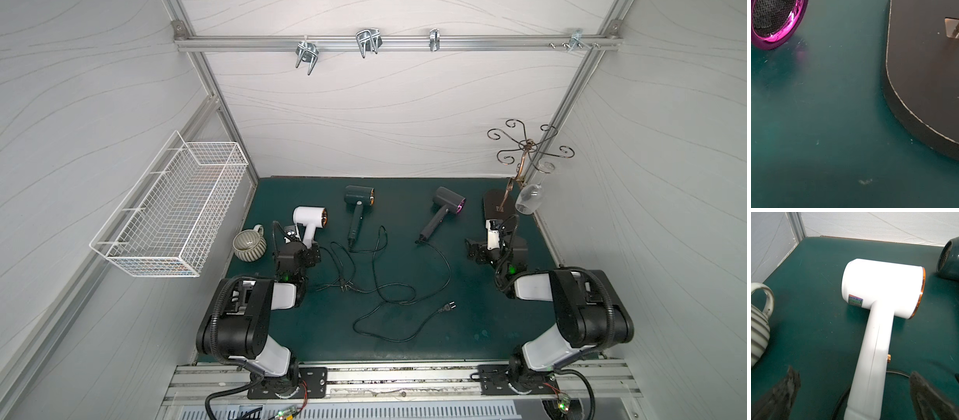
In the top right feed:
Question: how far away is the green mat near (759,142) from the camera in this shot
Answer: Roughly 17.8 centimetres.

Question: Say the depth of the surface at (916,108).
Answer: Roughly 20.3 centimetres.

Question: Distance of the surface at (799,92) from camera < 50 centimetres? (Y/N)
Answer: Y.

